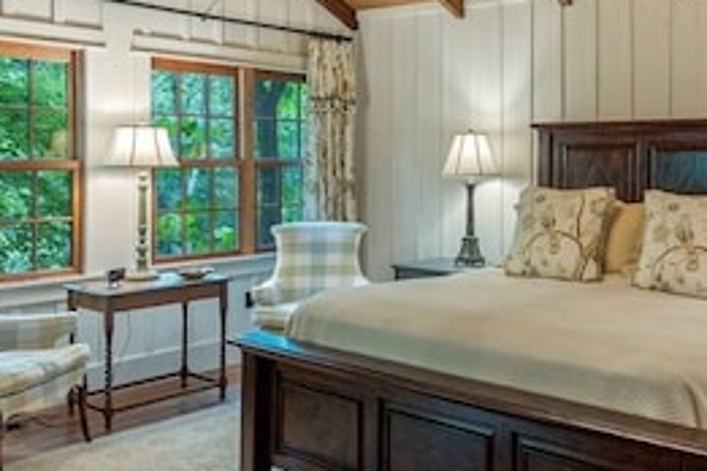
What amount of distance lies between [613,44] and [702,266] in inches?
79.6

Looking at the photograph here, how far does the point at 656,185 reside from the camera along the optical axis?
4.59 meters

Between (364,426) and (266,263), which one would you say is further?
(266,263)

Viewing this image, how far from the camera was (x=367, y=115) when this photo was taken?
664cm

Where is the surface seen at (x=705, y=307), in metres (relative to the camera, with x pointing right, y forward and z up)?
(1.44, 3.21, -0.30)

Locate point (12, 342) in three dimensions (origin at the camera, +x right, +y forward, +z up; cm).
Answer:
(-161, 455, -50)

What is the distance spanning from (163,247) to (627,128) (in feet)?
10.3

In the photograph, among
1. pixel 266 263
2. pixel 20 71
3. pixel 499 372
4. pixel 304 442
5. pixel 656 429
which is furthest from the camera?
pixel 266 263

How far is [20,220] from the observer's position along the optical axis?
5.24 meters

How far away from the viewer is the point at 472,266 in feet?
17.8

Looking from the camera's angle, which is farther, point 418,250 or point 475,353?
point 418,250

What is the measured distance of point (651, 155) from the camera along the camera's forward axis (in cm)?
461

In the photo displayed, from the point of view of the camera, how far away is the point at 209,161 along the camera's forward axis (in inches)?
236

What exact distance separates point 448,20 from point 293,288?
7.29ft

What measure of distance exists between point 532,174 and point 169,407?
2624mm

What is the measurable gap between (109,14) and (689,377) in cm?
424

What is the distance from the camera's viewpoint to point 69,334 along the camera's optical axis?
4.60 m

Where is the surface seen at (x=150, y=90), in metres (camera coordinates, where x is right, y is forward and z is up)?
(-1.26, 5.62, 0.95)

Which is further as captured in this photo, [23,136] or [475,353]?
[23,136]

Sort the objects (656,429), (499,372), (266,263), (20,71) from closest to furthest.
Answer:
(656,429) < (499,372) < (20,71) < (266,263)

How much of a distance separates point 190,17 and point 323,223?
5.33 ft

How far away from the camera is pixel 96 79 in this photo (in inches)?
211

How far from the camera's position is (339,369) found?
11.0ft
